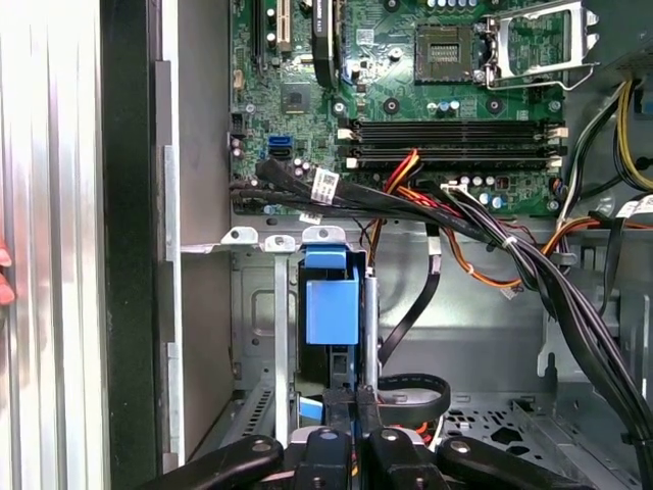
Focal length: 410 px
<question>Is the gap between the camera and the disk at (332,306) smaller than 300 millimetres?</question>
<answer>yes</answer>
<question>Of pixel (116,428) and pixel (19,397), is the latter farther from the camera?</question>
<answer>yes</answer>
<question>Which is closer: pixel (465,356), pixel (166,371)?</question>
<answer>pixel (166,371)</answer>
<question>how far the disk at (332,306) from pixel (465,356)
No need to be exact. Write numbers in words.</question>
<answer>one hundred ninety-nine millimetres</answer>
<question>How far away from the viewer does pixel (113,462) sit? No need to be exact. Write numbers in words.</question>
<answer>one hundred fifty-three millimetres</answer>
